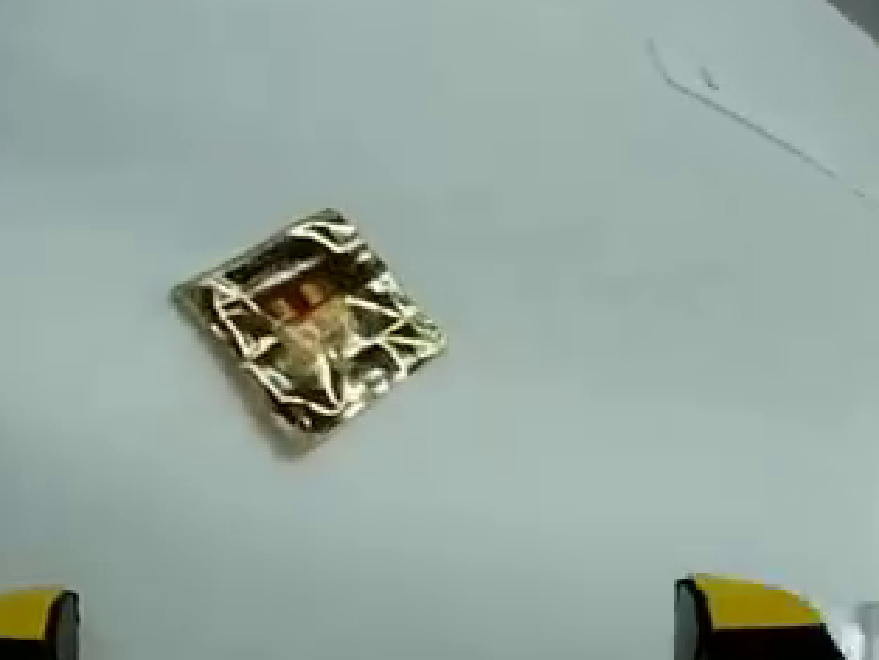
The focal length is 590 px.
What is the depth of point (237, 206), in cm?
19.8
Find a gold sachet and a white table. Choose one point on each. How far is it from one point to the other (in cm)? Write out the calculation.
Gold sachet: pixel (310, 327), depth ≈ 18.0 cm
White table: pixel (585, 206), depth ≈ 23.6 cm
Offset across the image ≈ 12.0 cm
Depth offset = 23.6 - 18.0 = 5.6 cm
Total distance = √(offset across the image² + depth offset²) = √(12.0² + 5.6²) = 13.2 cm
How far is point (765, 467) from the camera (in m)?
0.195
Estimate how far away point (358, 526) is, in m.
0.157
